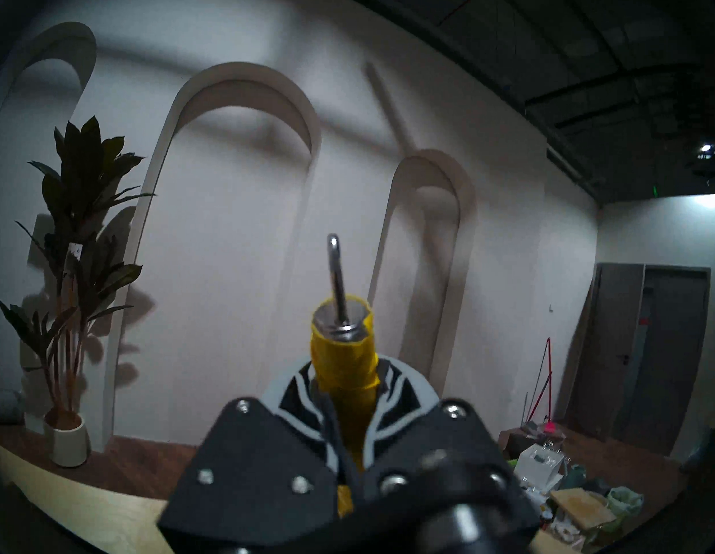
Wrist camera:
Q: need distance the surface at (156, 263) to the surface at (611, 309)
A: That's roughly 4.60 m.
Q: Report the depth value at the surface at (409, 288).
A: Maybe 2.08 m.
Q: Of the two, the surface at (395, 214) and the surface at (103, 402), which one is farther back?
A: The surface at (395, 214) is the farther one.
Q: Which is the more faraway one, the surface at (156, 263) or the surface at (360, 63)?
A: The surface at (360, 63) is the farther one.
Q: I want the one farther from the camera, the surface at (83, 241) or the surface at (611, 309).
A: The surface at (611, 309), I'd say.
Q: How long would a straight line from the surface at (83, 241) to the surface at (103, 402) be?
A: I'd say 0.78 m.
